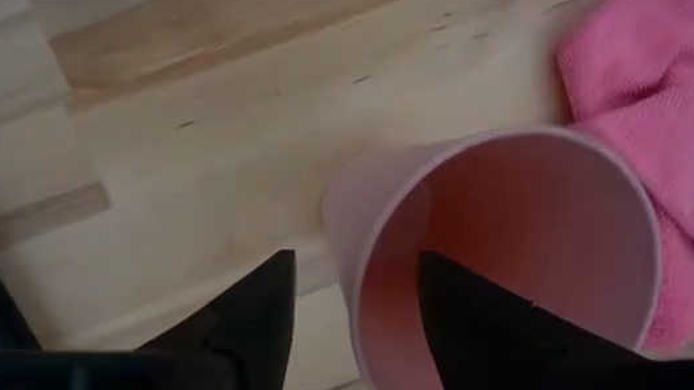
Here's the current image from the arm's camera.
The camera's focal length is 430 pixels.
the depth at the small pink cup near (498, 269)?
approx. 15.4cm
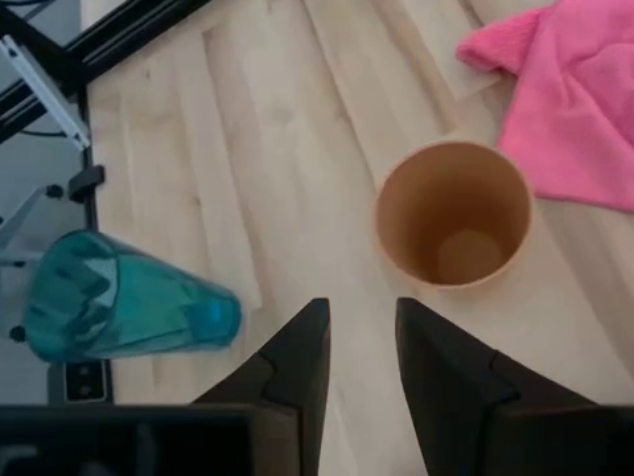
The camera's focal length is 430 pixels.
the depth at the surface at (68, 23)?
approx. 65.5cm
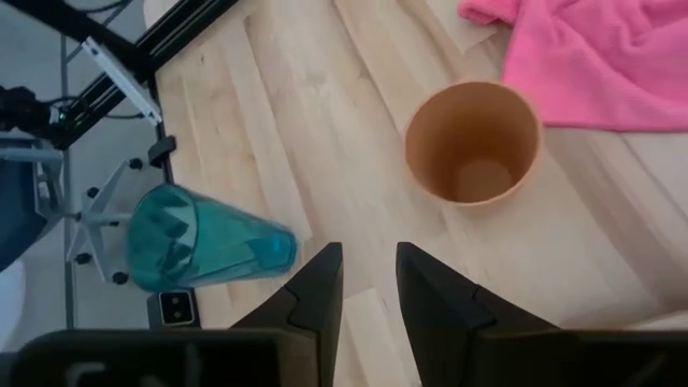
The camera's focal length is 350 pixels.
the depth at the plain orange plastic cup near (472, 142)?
approx. 30.2cm
